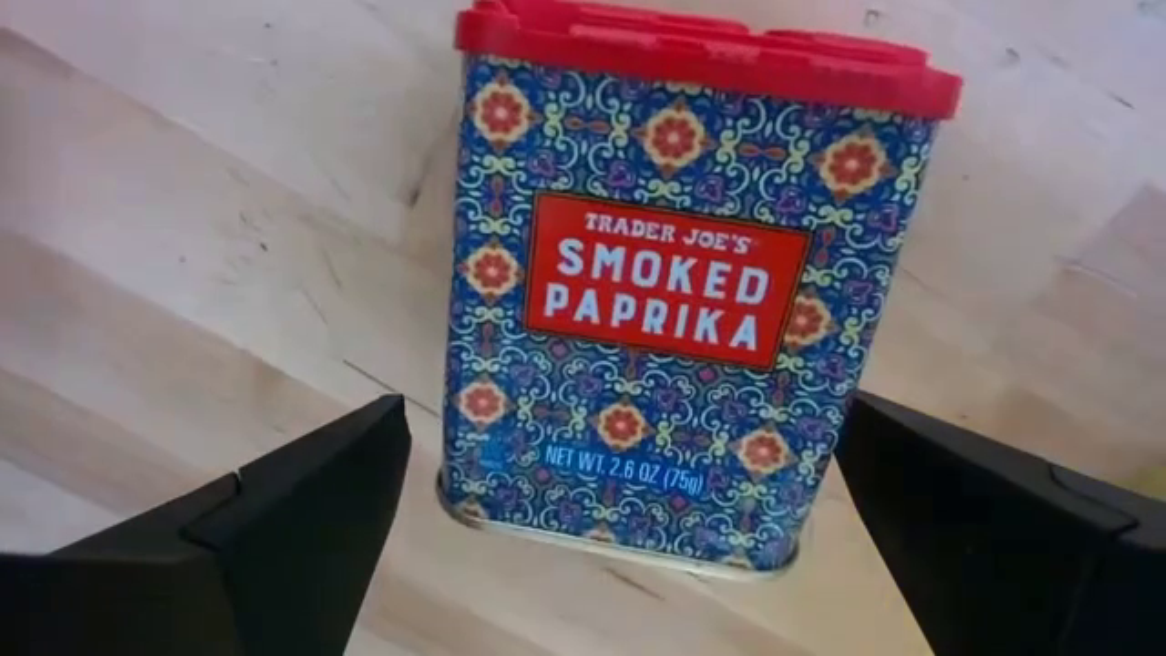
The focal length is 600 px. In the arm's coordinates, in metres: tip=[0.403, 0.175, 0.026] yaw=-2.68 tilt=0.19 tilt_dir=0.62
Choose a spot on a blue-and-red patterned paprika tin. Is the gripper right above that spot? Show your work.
Blue-and-red patterned paprika tin: at (695, 153)
Spot straight below the gripper: (636, 426)
Offset right in the picture ≈ 0.007 m
Offset up in the picture ≈ 0.050 m
Picture right, in the arm's axes = (cos(yaw), sin(yaw)) = (cos(-2.68), sin(-2.68)) = (-0.895, -0.445)
Picture up, in the arm's axes = (-sin(yaw), cos(yaw)) = (0.445, -0.895)
Move = offset right × picture right + offset up × picture up = 0.007 × (-0.895, -0.445) + 0.050 × (0.445, -0.895) = (0.016, -0.048) m
Goal = tip + move = (0.403, 0.175) + (0.016, -0.048) = (0.419, 0.127) m
Distance to move = √(0.016² + (-0.048)²) = 0.051 m
Lined up (within 0.02 m)? 0.051 ≥ 0.02, so no
